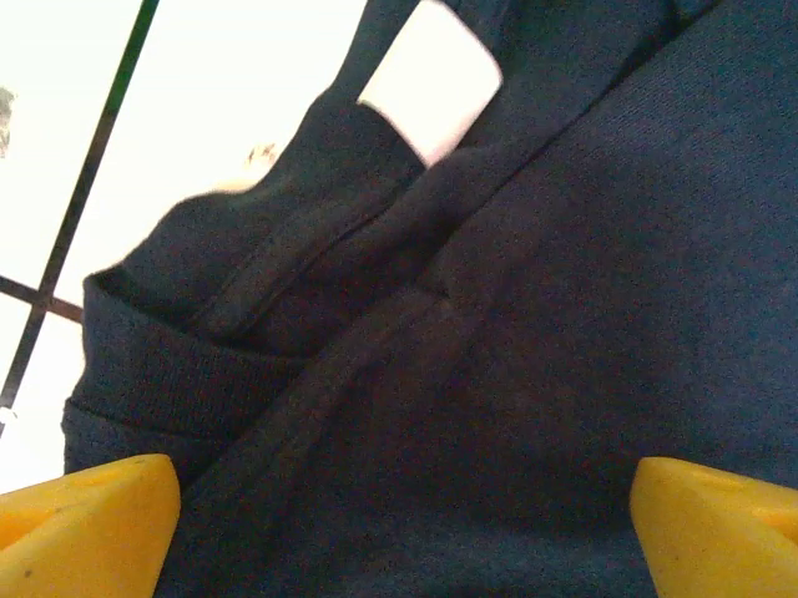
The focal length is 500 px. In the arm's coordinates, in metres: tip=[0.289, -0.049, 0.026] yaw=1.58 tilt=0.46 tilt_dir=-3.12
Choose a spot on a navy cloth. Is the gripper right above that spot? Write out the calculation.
Navy cloth: at (405, 376)
Spot straight below the gripper: (403, 454)
Error right in the picture ≈ 0.000 m
Error up in the picture ≈ 0.018 m
Picture right, in the arm's axes = (cos(yaw), sin(yaw)) = (cos(1.58), sin(1.58)) = (-0.009, 1.000)
Picture up, in the arm's axes = (-sin(yaw), cos(yaw)) = (-1.000, -0.009)
Move = error right × picture right + error up × picture up = 0.000 × (-0.009, 1.000) + 0.018 × (-1.000, -0.009) = (-0.018, 0.000) m
Target = tip + move = (0.289, -0.049) + (-0.018, 0.000) = (0.271, -0.049) m
Distance to move = √((-0.018)² + 0.000²) = 0.018 m
Lined up (within 0.02 m)? 0.018 < 0.02, so yes
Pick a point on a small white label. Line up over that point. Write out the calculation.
Small white label: at (437, 80)
Spot straight below the gripper: (403, 454)
Error right in the picture ≈ 0.007 m
Error up in the picture ≈ 0.083 m
Picture right, in the arm's axes = (cos(yaw), sin(yaw)) = (cos(1.58), sin(1.58)) = (-0.009, 1.000)
Picture up, in the arm's axes = (-sin(yaw), cos(yaw)) = (-1.000, -0.009)
Move = error right × picture right + error up × picture up = 0.007 × (-0.009, 1.000) + 0.083 × (-1.000, -0.009) = (-0.083, 0.006) m
Target = tip + move = (0.289, -0.049) + (-0.083, 0.006) = (0.206, -0.043) m
Distance to move = √((-0.083)² + 0.006²) = 0.083 m
Lined up before moving (within 0.02 m)? 0.083 ≥ 0.02, so no
